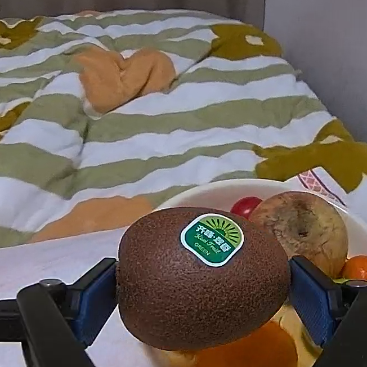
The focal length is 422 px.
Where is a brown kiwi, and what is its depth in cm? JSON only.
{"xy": [189, 291], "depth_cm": 12.4}
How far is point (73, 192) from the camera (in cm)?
61.6
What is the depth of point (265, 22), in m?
1.306
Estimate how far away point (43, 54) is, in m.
0.911
